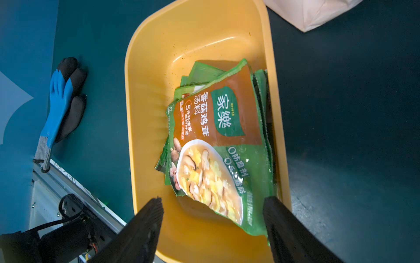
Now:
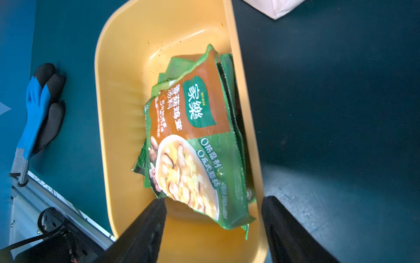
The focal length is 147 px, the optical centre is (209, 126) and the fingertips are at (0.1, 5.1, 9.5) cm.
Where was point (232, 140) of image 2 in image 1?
[262, 153]
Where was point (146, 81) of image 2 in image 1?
[169, 83]
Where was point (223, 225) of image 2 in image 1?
[247, 230]
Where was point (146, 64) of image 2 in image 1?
[169, 66]
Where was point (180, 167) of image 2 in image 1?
[203, 170]
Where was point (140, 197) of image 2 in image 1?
[161, 192]
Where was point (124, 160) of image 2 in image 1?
[148, 157]
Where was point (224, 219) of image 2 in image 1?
[248, 225]
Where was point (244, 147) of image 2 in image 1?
[273, 160]
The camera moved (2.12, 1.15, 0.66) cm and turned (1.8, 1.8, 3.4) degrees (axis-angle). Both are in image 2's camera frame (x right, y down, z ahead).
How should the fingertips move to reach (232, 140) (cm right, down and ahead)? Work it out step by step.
In image 1: (262, 153)
Lens distortion: small
Corrected for the turn = (262, 153) rotated by (-1.8, -1.8, -3.4) degrees = (259, 154)
Shift in x = 259 - 232 = 27 px
Pixels from centre = 259 - 209 = 50 px
Depth = (focal length × move right - pixels from centre × move ahead) / shift = (147 × 2.12 - 50 × 0.66) / 27 = (311.64 - 33) / 27 = 278.64 / 27 = 10.3 cm
Right of the camera = (x - centre x) × depth / focal length = (232 - 209) × 10.3 / 147 = 1.6 cm
Down from the camera = (y - centre y) × depth / focal length = (140 - 126) × 10.3 / 147 = 1.0 cm
From the fingertips = (right, down, depth) - fingertips = (1.6, 1.0, 10.3) - (0.1, 5.1, 9.5) = (1.5, -4.1, 0.8) cm
Would the fingertips close on that exact spot? no
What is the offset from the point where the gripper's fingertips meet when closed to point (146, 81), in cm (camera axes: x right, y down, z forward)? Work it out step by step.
In image 1: (169, 83)
Lens distortion: small
Corrected for the turn = (169, 83) rotated by (-1.8, -1.8, -3.4) degrees = (162, 90)
Shift in x = 162 - 146 = 16 px
Pixels from centre = 162 - 209 = -47 px
Depth = (focal length × move right - pixels from centre × move ahead) / shift = (147 × 2.12 - (-47) × 0.66) / 16 = (311.64 - (-31.02)) / 16 = 342.66 / 16 = 21.4 cm
Right of the camera ≈ -9.1 cm
Down from the camera ≈ -6.0 cm
From the fingertips = (right, down, depth) - fingertips = (-9.1, -6.0, 21.4) - (0.1, 5.1, 9.5) = (-9.2, -11.1, 11.9) cm
Would the fingertips close on that exact spot? no
